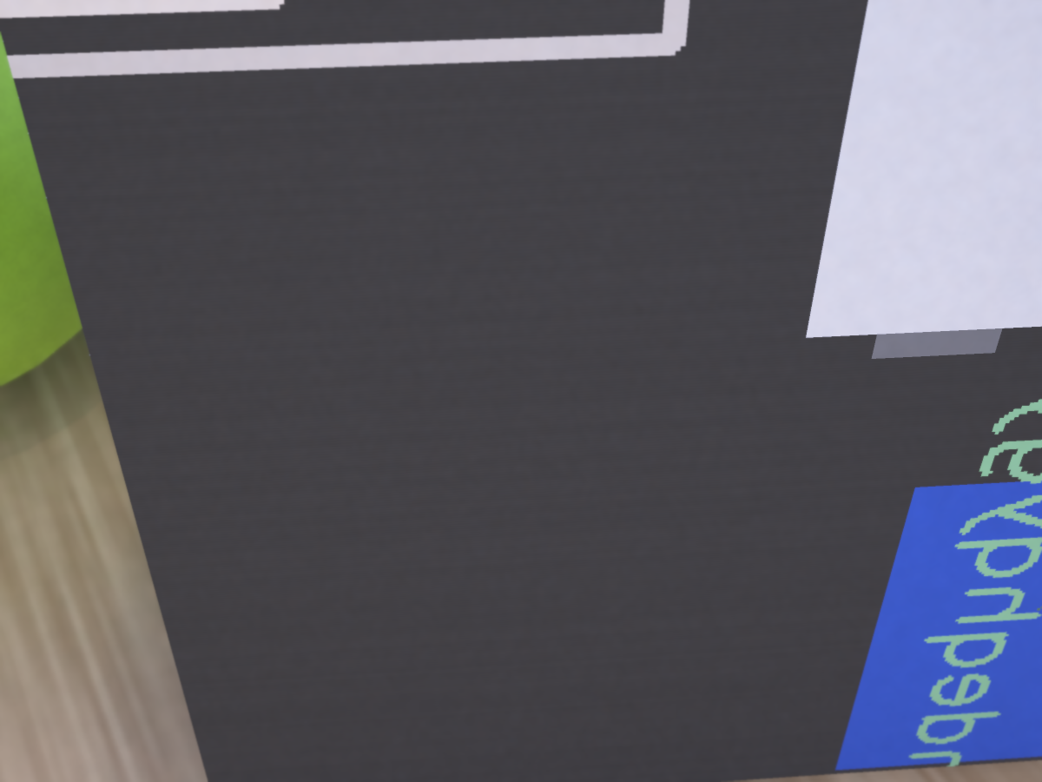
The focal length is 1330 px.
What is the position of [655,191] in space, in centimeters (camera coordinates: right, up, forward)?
(1.1, 1.7, 11.2)

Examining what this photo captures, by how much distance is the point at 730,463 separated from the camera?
0.442 feet

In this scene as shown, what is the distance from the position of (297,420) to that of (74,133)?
0.114 feet

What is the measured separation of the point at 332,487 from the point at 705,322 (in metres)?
0.040

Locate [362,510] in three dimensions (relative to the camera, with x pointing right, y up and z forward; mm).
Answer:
(-16, -12, 135)

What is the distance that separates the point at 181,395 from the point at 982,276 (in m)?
0.074

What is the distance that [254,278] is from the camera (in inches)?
4.53

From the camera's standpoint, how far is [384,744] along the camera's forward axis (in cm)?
16.2

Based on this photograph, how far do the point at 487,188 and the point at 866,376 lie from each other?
1.69 inches

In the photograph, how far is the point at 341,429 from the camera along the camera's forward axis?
128 millimetres

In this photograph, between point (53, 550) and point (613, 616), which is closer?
point (613, 616)

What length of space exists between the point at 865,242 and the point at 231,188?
55 mm

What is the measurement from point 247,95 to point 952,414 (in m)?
0.075

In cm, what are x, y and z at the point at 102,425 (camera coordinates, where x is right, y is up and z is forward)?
(-7.1, -0.6, 22.6)

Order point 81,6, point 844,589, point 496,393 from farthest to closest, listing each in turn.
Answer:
point 844,589, point 496,393, point 81,6

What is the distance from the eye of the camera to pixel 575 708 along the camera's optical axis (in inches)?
6.32

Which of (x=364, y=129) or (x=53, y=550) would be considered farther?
(x=53, y=550)

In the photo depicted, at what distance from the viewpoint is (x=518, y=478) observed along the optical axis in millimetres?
134

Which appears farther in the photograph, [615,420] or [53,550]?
[53,550]

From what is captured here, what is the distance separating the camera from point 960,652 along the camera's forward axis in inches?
6.27

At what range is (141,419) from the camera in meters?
0.125

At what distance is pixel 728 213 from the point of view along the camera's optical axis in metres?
0.114

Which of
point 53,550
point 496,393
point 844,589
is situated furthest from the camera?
point 53,550
